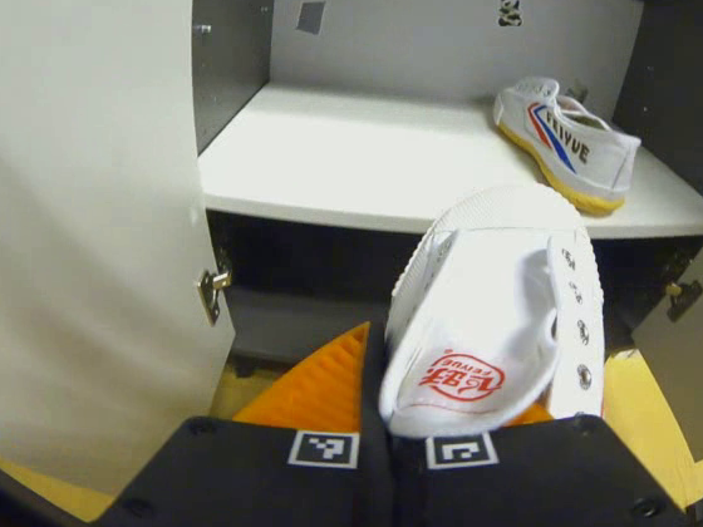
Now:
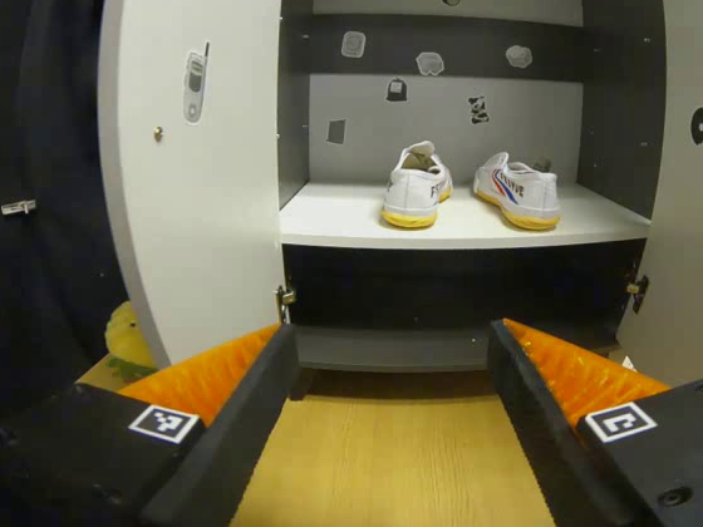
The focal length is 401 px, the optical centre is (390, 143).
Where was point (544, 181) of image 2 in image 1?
[622, 147]
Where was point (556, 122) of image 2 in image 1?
[604, 42]
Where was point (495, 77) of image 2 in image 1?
out of view
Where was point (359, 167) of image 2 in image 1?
[338, 66]
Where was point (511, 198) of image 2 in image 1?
[562, 158]
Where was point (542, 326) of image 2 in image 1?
hidden
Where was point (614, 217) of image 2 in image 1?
[681, 202]
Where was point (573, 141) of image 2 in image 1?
[618, 68]
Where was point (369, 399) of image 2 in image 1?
hidden
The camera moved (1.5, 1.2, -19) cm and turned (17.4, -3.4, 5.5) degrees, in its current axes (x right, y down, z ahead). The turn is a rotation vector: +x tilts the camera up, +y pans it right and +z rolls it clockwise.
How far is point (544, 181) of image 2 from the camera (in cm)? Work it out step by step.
Same point in image 1: (622, 147)
Lens distortion: too large to triangulate
Depth by eye ~ 43.2 cm
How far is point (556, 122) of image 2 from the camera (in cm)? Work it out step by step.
Same point in image 1: (604, 42)
Lens distortion: too large to triangulate
Depth by eye ~ 68.9 cm
